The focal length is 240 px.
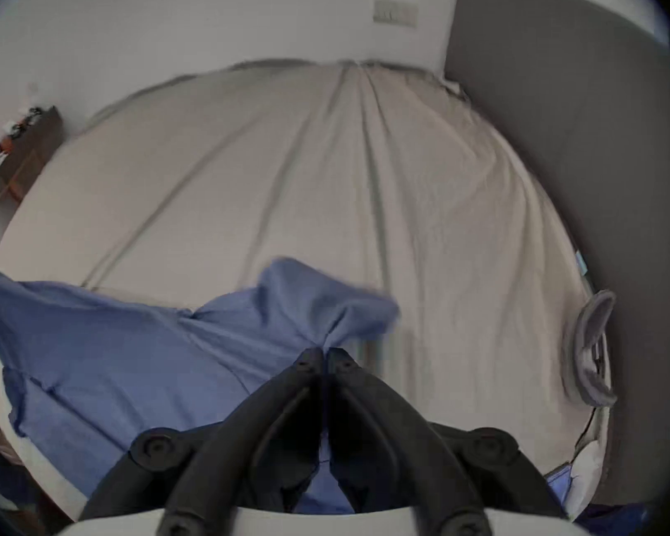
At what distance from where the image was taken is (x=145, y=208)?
368 millimetres

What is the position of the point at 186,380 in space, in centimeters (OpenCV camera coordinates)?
(-17.4, 13.8, 22.5)

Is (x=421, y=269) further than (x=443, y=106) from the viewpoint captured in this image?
No

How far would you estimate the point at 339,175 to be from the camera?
427 millimetres

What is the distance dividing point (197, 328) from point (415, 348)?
268 mm

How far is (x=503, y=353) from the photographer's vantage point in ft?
0.865

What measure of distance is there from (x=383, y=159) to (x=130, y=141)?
87.4cm

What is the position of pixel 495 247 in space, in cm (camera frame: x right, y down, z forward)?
(28.4, -3.2, 35.7)

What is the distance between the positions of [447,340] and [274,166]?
0.433 m

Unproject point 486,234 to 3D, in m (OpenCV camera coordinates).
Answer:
(0.275, -0.057, 0.371)

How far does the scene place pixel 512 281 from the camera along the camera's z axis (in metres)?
0.321

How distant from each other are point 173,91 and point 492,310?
1475mm

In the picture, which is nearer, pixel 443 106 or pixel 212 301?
pixel 212 301

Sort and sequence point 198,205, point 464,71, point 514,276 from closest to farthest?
point 514,276
point 198,205
point 464,71

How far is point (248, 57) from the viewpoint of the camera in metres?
0.701

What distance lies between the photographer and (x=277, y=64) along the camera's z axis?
756 mm

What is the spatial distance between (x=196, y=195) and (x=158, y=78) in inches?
40.51

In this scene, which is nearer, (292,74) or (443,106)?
(443,106)

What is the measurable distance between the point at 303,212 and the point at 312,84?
75.3 cm

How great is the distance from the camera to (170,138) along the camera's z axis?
1.716 feet

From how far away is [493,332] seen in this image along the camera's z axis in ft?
0.918

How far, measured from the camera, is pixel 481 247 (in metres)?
0.355

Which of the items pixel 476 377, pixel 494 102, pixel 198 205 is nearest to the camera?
pixel 476 377
